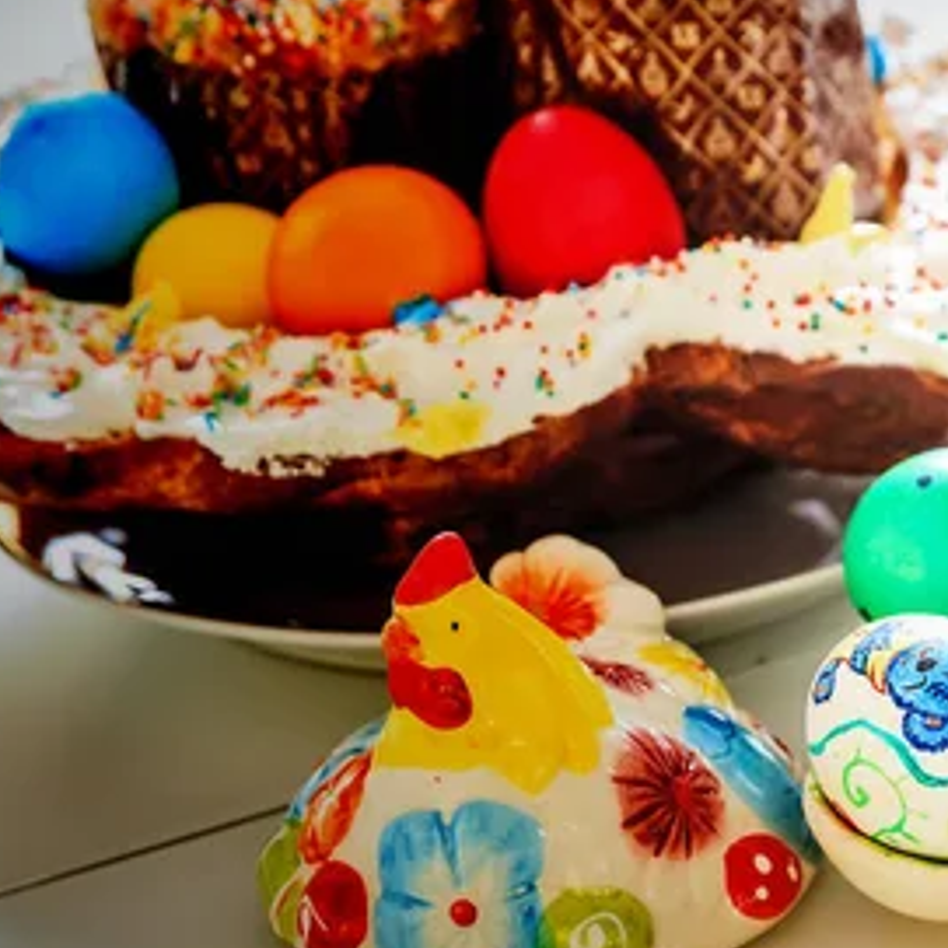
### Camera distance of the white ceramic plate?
Approx. 0.898 meters.

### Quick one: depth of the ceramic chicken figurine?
Approx. 0.749 meters.

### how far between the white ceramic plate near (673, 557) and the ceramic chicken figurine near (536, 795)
Approx. 0.156 meters.

